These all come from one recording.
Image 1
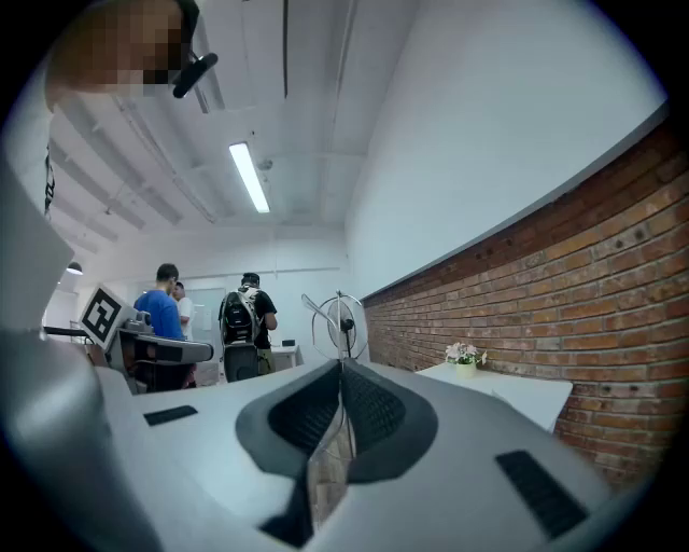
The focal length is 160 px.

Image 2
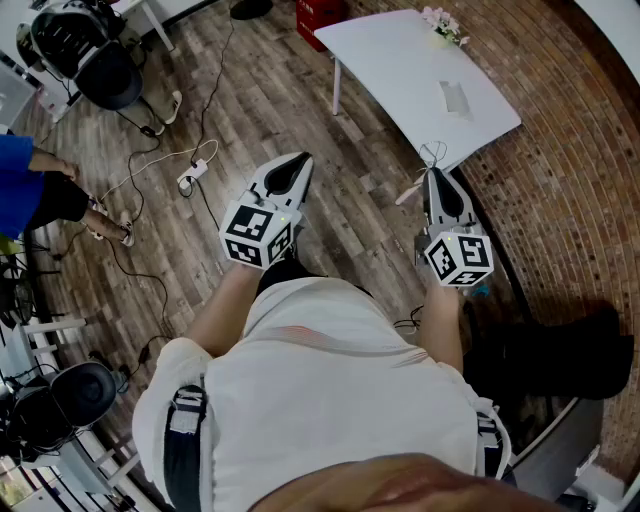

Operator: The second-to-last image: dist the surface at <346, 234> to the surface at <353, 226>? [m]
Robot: 0.62 meters
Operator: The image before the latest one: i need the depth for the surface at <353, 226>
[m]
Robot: 2.70 meters
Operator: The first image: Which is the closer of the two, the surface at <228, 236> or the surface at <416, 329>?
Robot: the surface at <416, 329>
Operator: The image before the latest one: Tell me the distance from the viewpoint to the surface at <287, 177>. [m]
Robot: 2.16 meters
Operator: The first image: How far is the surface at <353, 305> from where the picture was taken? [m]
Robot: 2.87 meters
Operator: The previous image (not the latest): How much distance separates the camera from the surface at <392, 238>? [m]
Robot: 1.42 meters
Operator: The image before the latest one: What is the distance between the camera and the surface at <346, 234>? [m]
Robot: 3.31 meters
